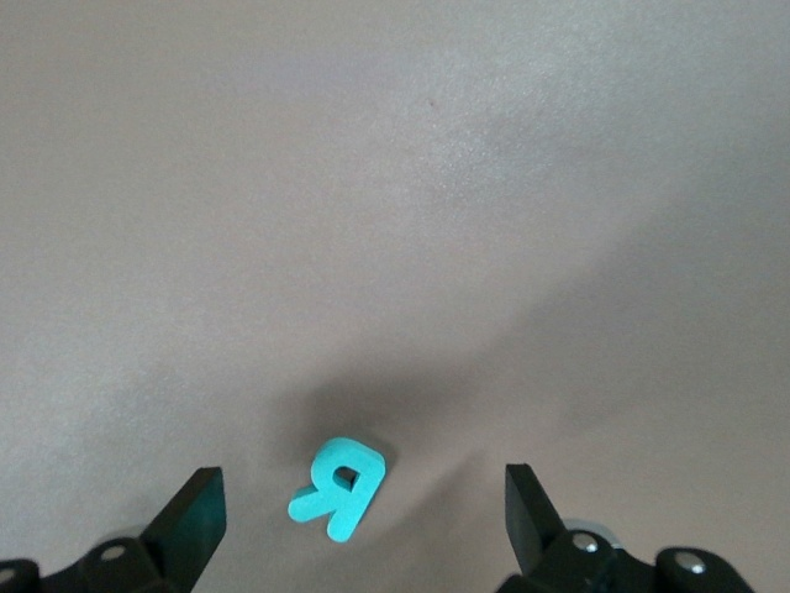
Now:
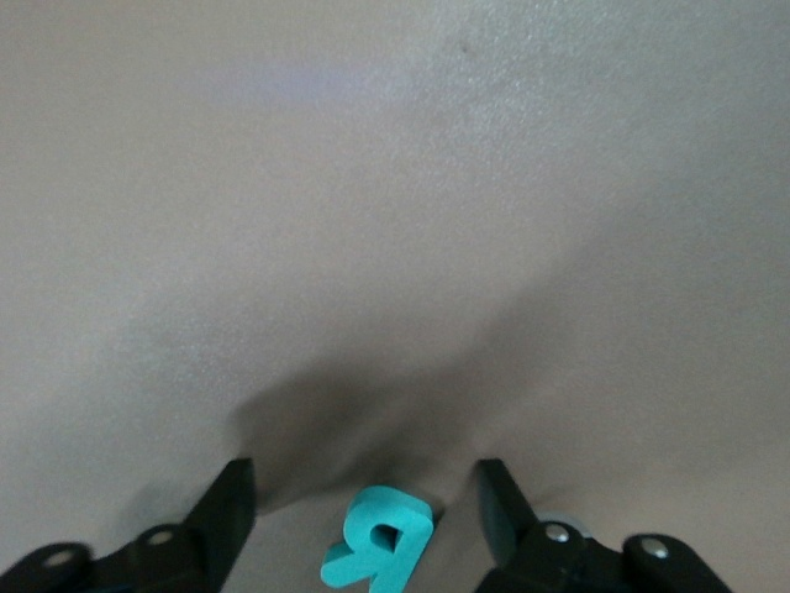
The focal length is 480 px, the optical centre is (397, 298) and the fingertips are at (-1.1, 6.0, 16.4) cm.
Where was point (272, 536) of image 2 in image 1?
[249, 483]
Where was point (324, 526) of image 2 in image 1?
[293, 471]
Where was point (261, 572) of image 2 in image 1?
[237, 514]
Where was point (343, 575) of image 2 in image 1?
[308, 510]
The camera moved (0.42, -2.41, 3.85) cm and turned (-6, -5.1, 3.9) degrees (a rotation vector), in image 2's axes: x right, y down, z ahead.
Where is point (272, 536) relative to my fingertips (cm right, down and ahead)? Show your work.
In image 1: (249, 483)
Lens distortion: small
Without the rotation = (249, 483) rotated by (6, 5.1, -3.9) degrees = (309, 432)
Disparity in y = 432 - 536 = -104 px
Pixels from centre = 432 - 298 = 134 px
Depth = (focal length × move down - pixels from centre × move ahead) / disparity = (480 × (-2.41) - 134 × 3.85) / (-104) = (-1156.8 - 515.9) / (-104) = -1672.7 / (-104) = 16.1 cm
Right of the camera = (x - centre x) × depth / focal length = (272 - 397) × 16.1 / 480 = -4.2 cm
Down from the camera = (y - centre y) × depth / focal length = (536 - 298) × 16.1 / 480 = 8.0 cm
Offset = (right, down, depth) - fingertips = (-4.2, 8.0, 16.1) - (-1.1, 6.0, 16.4) = (-3.1, 2.0, -0.3) cm
Would closing now pinch that exact spot? no
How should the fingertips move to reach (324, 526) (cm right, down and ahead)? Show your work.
In image 1: (293, 471)
Lens distortion: small
Without the rotation = (293, 471) rotated by (6, 5.1, -3.9) degrees = (349, 419)
Disparity in y = 419 - 526 = -107 px
Pixels from centre = 419 - 298 = 121 px
Depth = (focal length × move down - pixels from centre × move ahead) / disparity = (480 × (-2.41) - 121 × 3.85) / (-107) = (-1156.8 - 465.85) / (-107) = -1622.65 / (-107) = 15.2 cm
Right of the camera = (x - centre x) × depth / focal length = (324 - 397) × 15.2 / 480 = -2.3 cm
Down from the camera = (y - centre y) × depth / focal length = (526 - 298) × 15.2 / 480 = 7.2 cm
Offset = (right, down, depth) - fingertips = (-2.3, 7.2, 15.2) - (-1.1, 6.0, 16.4) = (-1.2, 1.2, -1.2) cm
Would closing now pinch that exact spot? maybe
